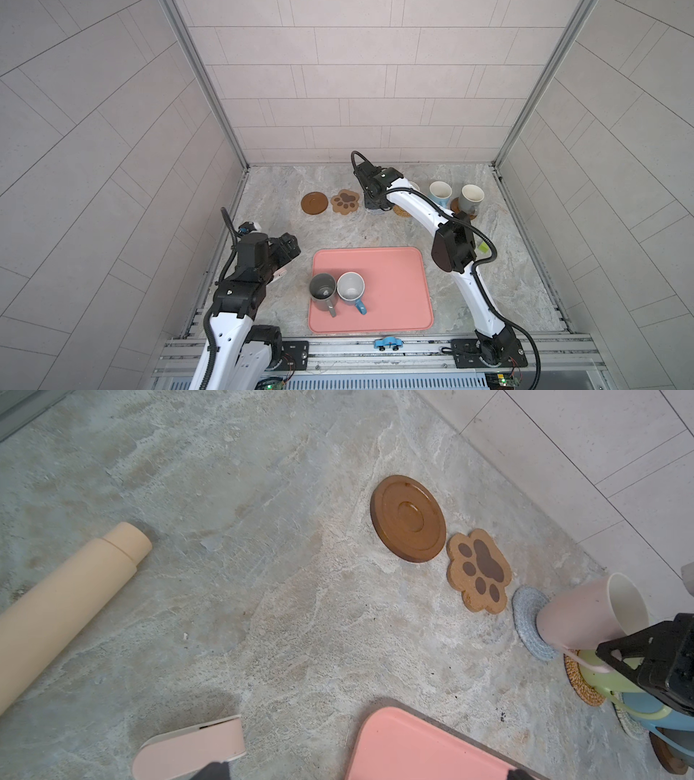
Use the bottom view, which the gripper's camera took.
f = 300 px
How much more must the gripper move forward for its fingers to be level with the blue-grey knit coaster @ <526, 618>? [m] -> 0.316
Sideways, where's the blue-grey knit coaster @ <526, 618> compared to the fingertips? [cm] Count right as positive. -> 22.7
